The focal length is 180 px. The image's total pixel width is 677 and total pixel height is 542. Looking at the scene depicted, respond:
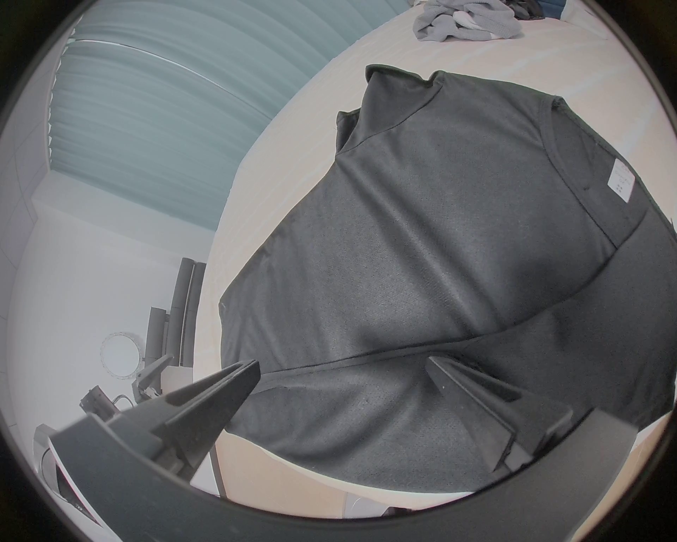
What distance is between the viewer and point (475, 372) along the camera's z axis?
62mm

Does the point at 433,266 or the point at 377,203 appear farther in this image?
the point at 377,203

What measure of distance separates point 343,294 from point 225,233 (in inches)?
26.37

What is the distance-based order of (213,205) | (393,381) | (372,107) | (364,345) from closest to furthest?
(393,381) → (364,345) → (372,107) → (213,205)

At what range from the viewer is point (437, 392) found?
0.09m

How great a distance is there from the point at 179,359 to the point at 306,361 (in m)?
2.14

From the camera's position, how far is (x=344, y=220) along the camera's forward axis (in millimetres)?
187

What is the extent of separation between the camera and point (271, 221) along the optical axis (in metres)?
0.33

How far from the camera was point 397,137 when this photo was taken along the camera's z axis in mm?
167

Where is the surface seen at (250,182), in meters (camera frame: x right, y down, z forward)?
(-0.321, -0.327, 0.593)

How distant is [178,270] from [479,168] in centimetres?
254.7

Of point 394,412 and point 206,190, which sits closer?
point 394,412

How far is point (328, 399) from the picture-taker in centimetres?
13.7

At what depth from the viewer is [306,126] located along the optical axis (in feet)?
1.24

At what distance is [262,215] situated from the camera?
37.7 centimetres

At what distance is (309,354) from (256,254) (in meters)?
0.22

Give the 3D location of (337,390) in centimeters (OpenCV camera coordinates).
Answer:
(0.0, 9.8, 13.5)

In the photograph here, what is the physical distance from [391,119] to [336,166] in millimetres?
91

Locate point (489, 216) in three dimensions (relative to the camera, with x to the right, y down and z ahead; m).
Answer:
(0.101, -0.037, 0.098)

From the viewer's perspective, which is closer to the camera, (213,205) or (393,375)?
(393,375)

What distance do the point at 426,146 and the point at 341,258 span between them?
0.447 ft

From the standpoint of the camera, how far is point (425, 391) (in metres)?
0.09

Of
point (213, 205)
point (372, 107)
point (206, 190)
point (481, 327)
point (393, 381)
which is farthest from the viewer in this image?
point (213, 205)
